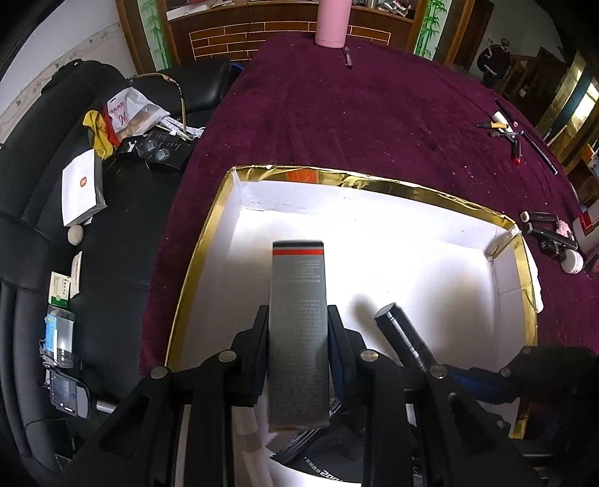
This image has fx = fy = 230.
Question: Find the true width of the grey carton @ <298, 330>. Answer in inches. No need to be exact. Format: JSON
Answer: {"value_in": 1}

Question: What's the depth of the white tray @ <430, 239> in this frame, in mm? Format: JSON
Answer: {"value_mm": 156}

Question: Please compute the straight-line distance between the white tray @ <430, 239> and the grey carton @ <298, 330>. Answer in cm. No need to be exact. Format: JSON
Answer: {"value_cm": 12}

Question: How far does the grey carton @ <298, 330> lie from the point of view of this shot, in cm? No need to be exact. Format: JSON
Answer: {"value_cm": 10}

